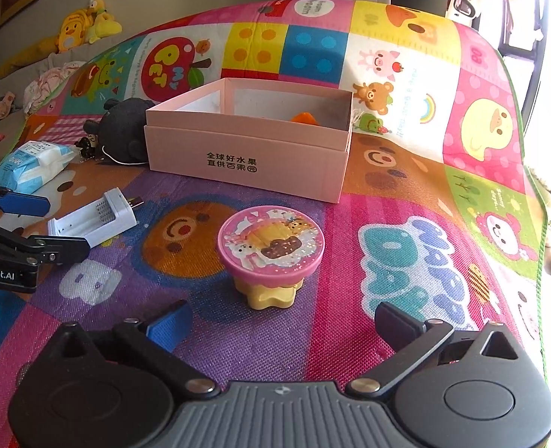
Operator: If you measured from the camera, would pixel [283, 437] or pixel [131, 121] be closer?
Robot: pixel [283, 437]
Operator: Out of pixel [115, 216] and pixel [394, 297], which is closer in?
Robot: pixel [394, 297]
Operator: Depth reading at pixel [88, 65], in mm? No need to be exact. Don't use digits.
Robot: four hundred sixty-five millimetres
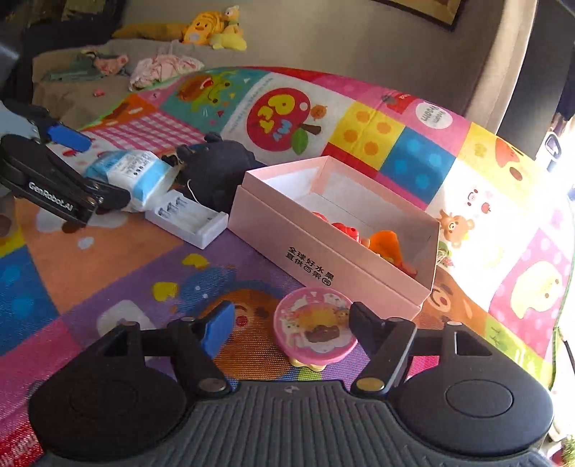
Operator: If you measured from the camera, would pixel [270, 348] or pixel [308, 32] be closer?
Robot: pixel [270, 348]
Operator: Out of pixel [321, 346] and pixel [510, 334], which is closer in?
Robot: pixel [321, 346]
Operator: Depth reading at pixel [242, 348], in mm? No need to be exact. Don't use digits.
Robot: one hundred seventy-seven millimetres
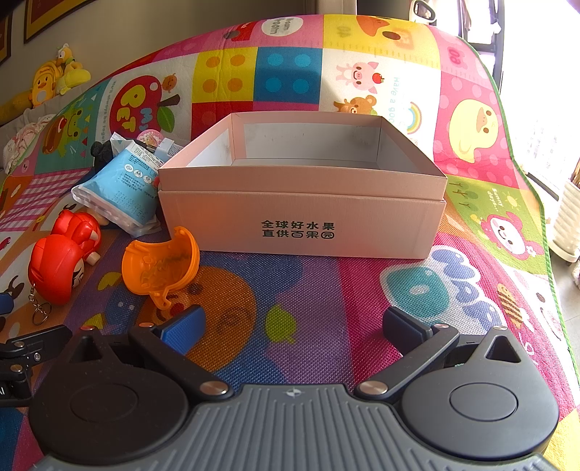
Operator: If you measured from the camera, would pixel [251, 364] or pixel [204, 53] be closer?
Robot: pixel [251, 364]
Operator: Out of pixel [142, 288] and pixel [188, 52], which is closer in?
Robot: pixel [142, 288]
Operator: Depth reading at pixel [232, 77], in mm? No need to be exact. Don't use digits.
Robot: three hundred forty-six millimetres
